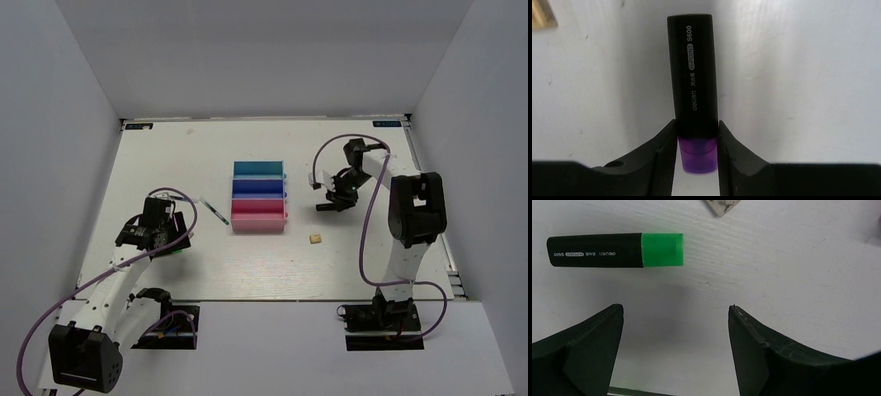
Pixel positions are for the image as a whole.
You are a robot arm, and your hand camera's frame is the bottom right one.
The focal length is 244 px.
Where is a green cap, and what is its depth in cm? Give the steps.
Position in the image: (662, 250)
Endpoints: (641, 250), (682, 250)
Apparent size = 682 − 641 = 41 px
Actual size ≈ 3.1 cm
Distance = focal length × actual size / apparent size = 244 × 3.1 / 41 = 18.4 cm
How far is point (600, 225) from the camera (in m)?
0.192
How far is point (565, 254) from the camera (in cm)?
18.6
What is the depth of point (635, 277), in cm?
21.0
